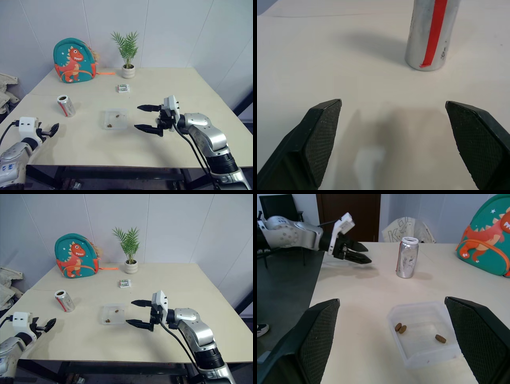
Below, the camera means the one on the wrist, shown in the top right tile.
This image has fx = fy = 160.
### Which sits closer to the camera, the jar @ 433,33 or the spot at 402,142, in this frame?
The spot at 402,142

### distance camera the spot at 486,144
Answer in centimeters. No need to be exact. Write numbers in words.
Seven centimetres

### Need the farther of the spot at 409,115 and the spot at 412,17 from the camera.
The spot at 412,17

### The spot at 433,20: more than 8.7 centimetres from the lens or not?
Yes

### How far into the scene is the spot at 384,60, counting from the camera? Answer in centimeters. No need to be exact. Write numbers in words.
Nineteen centimetres

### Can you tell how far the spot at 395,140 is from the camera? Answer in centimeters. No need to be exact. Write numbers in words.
Twelve centimetres

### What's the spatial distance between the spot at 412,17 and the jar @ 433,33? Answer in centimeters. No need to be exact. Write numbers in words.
Three centimetres

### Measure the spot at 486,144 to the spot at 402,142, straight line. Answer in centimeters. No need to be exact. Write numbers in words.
Six centimetres

